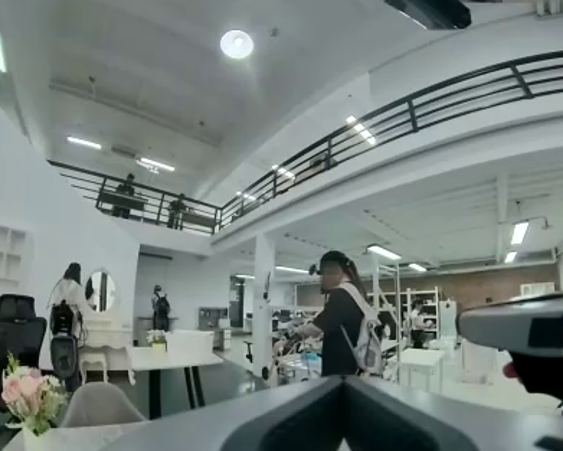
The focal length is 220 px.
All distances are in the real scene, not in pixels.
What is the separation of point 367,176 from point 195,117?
5469mm

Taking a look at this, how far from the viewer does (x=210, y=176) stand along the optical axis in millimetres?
7372

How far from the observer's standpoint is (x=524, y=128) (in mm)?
1104

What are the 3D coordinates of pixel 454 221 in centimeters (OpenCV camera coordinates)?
(291.6, -20.0, 300.8)

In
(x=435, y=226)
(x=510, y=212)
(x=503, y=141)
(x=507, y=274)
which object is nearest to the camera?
(x=503, y=141)

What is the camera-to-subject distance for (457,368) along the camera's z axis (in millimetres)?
2922

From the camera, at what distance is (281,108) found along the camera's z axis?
4.823m

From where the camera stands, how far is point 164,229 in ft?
16.641

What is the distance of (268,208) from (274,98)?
3.054 meters

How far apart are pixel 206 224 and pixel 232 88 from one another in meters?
3.394

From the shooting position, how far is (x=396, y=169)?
2004 millimetres

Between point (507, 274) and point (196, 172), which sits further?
point (196, 172)

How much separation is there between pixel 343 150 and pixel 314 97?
66.70 inches

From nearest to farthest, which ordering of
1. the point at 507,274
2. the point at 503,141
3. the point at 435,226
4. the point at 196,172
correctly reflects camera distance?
the point at 503,141, the point at 435,226, the point at 507,274, the point at 196,172

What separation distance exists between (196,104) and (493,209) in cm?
680.4

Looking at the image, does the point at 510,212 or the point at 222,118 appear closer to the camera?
the point at 510,212

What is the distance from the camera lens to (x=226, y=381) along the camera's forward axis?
9.867 ft

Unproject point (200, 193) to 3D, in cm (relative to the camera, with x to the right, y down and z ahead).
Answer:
(-284.1, -114.4, 796.4)

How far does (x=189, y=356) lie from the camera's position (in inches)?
60.80

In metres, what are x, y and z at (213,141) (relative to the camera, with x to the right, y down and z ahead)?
(-2.093, -2.537, 6.798)

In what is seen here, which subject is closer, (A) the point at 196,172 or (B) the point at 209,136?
(B) the point at 209,136

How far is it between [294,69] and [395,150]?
350.4 cm

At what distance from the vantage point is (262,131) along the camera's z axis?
17.244ft
